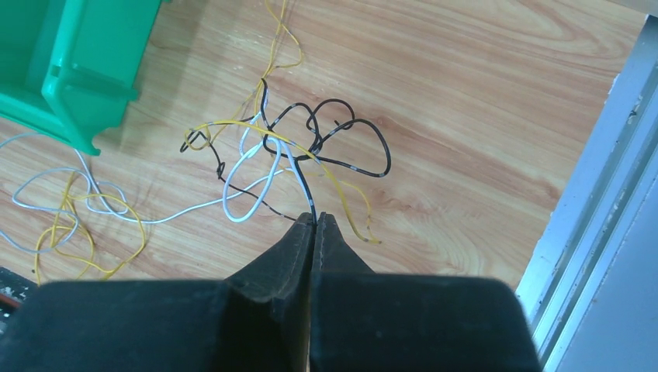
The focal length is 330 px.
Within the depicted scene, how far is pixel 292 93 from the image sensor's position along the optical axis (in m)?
0.272

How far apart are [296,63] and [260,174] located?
0.314 feet

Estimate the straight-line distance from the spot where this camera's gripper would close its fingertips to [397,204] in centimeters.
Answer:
13.2

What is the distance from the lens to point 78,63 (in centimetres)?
22.2

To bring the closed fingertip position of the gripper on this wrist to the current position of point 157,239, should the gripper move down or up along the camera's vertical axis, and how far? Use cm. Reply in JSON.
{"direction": "down", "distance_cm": 3.1}

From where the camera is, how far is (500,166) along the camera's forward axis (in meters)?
0.254

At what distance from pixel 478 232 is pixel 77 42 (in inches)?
12.31

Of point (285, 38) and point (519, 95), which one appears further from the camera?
point (285, 38)

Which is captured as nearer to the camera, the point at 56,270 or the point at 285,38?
the point at 285,38

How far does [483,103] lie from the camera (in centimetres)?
25.3

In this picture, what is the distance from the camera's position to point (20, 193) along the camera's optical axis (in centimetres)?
30.9

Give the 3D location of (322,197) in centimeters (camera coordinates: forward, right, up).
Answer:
(27.3, -0.3, -1.1)

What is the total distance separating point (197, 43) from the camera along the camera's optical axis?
28.1cm

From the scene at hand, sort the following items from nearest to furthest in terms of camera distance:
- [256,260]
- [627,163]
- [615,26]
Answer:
[256,260] < [615,26] < [627,163]

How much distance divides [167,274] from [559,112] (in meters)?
0.345

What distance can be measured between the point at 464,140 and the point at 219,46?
0.214 meters

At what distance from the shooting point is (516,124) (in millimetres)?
251

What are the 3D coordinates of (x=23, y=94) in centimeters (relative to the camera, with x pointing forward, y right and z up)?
(28.3, -25.9, 7.7)

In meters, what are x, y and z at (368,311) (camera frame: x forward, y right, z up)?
(0.032, 0.004, -0.012)

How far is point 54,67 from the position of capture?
0.698 ft

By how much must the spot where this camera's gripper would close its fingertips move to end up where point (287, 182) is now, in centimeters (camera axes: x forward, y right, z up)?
(12.7, -2.6, 1.9)

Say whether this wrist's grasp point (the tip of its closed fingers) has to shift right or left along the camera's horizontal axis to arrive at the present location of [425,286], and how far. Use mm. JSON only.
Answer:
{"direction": "right", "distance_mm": 16}

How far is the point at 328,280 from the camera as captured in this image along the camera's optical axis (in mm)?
35

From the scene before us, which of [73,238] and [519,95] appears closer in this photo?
[519,95]

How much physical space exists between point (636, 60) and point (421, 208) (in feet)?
0.630

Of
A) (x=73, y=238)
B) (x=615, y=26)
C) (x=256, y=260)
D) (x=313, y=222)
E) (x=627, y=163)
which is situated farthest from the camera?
(x=73, y=238)

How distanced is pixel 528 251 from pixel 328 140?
0.177 m
